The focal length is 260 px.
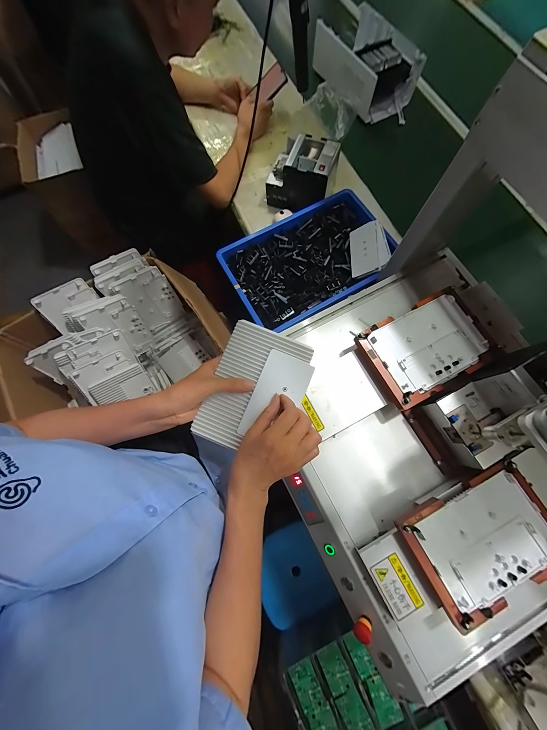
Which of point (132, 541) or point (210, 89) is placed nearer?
point (132, 541)

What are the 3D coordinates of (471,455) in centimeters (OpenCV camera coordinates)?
(31.9, 14.5, 41.5)

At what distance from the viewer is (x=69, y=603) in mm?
153

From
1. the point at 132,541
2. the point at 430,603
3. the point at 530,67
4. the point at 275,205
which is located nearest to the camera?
the point at 132,541

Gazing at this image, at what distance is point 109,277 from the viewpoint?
0.666 meters

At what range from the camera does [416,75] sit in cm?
86.2

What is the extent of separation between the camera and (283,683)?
639 mm

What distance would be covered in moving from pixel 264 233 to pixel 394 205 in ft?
2.615

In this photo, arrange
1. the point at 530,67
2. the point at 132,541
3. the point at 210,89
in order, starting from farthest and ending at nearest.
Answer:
the point at 210,89, the point at 530,67, the point at 132,541

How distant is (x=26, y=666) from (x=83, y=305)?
0.704m

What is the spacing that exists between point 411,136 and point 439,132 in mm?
95

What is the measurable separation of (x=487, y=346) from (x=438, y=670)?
1.744 feet

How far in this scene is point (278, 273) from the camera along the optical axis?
0.716m

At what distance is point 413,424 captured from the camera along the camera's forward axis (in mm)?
495

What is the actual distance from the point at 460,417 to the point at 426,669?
0.395m

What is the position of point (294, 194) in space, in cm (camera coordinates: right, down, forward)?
(6.4, -51.1, 77.3)

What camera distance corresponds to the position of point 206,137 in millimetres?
946

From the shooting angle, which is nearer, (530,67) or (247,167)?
(530,67)

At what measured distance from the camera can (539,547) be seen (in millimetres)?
389

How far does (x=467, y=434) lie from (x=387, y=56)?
1205mm

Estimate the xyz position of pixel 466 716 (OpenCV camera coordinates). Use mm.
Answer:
(539, 980, 721)

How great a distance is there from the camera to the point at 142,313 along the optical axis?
760mm

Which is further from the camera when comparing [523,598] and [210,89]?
[210,89]
